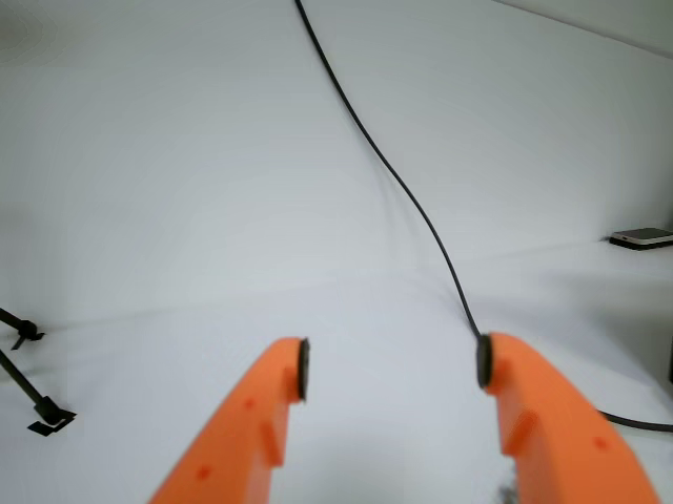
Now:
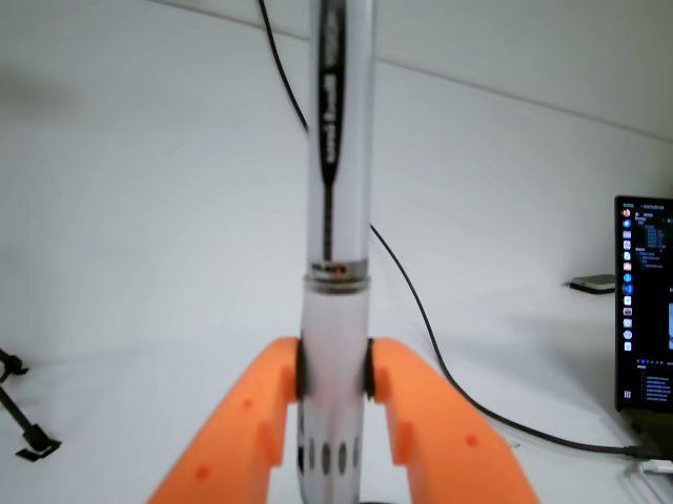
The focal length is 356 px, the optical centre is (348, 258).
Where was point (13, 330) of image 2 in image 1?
[22, 295]
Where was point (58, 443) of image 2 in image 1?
[72, 415]
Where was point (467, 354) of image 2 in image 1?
[500, 317]
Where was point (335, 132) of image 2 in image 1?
moved
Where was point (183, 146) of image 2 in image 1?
[185, 89]
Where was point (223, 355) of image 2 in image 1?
[241, 318]
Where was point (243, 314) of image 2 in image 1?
[261, 275]
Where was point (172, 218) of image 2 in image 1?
[179, 173]
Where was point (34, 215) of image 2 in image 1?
[30, 172]
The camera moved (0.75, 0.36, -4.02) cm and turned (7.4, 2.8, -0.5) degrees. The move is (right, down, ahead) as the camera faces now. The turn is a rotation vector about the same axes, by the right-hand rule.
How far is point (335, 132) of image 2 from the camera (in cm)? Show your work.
Same point in image 1: it moved, so can't triangulate
Depth by eye ≈ 8.2 cm
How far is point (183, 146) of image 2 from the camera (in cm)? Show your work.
Same point in image 1: (185, 89)
Lens distortion: small
Without the rotation = (185, 89) rotated by (-7.4, -2.8, 0.5) degrees = (174, 138)
Disparity in x = 174 - 183 = -9 px, too small to triangulate
Depth by eye ≈ 44.1 cm
